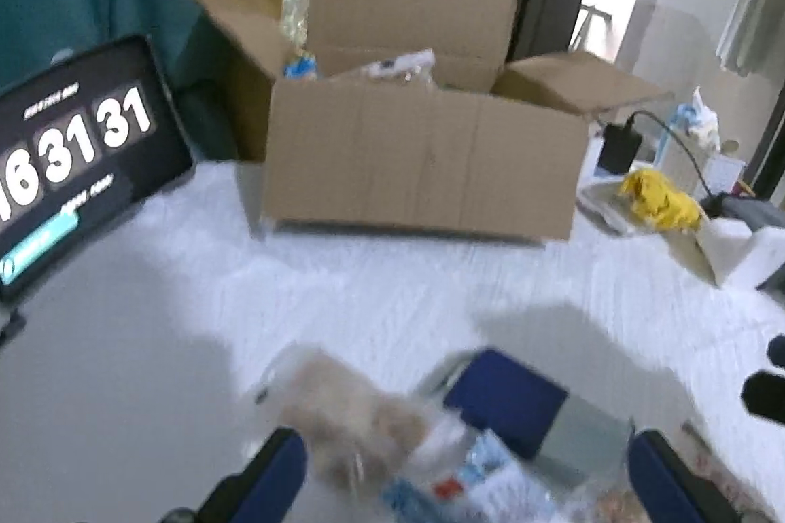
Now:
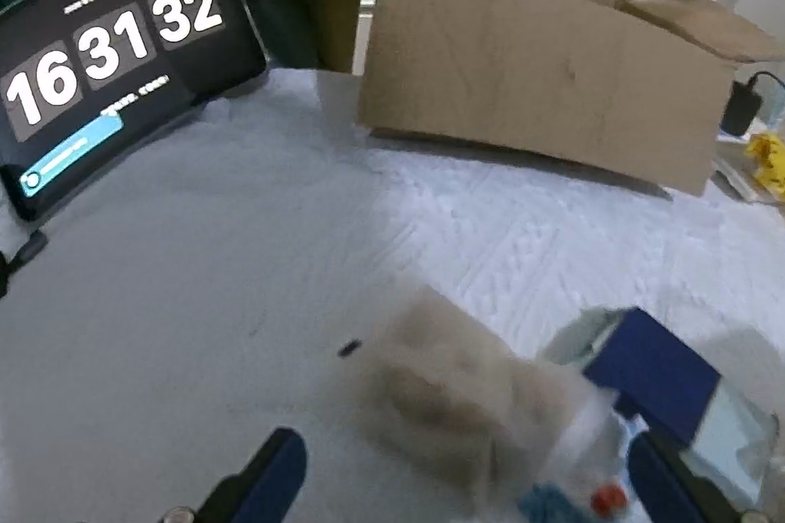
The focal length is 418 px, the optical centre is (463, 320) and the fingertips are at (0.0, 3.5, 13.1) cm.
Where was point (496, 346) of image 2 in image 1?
[365, 386]
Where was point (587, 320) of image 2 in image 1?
[446, 362]
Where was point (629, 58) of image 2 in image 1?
[484, 135]
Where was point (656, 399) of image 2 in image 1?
[506, 416]
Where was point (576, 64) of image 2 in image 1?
[436, 148]
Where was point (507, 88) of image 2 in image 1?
[381, 176]
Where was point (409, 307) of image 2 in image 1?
[304, 363]
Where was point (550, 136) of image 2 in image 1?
[422, 211]
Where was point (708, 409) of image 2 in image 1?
[555, 420]
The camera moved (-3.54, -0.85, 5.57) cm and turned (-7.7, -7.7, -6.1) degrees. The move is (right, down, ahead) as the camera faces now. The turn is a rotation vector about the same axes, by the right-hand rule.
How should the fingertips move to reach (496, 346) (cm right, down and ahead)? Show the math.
Match in image 1: (365, 386)
Lens distortion: small
Without the rotation = (365, 386) rotated by (7.7, 7.7, 6.1) degrees = (420, 321)
Disparity in x = 420 - 496 = -76 px
Pixels from centre = 420 - 463 = -43 px
Depth = (focal length · move right - pixels from centre · move ahead) / disparity = (418 · (-3.54) - (-43) · 5.57) / (-76) = (-1479.72 - (-239.51)) / (-76) = -1240.21 / (-76) = 16.3 cm
Right of the camera = (x - centre x) · depth / focal length = (496 - 463) · 16.3 / 418 = 1.3 cm
Down from the camera = (y - centre y) · depth / focal length = (346 - 320) · 16.3 / 418 = 1.0 cm
From the fingertips = (right, down, depth) - fingertips = (1.3, 1.0, 16.3) - (0.0, 3.5, 13.1) = (1.3, -2.5, 3.2) cm
Between the fingers? no
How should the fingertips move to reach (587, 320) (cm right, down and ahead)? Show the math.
Match in image 1: (446, 362)
Lens distortion: small
Without the rotation = (446, 362) rotated by (7.7, 7.7, 6.1) degrees = (501, 307)
Disparity in x = 501 - 587 = -86 px
Pixels from centre = 501 - 463 = 38 px
Depth = (focal length · move right - pixels from centre · move ahead) / disparity = (418 · (-3.54) - 38 · 5.57) / (-86) = (-1479.72 - 211.66) / (-86) = -1691.38 / (-86) = 19.7 cm
Right of the camera ≈ 6.0 cm
Down from the camera ≈ 0.0 cm
From the fingertips = (right, down, depth) - fingertips = (6.0, 0.0, 19.7) - (0.0, 3.5, 13.1) = (6.0, -3.5, 6.6) cm
Between the fingers? no
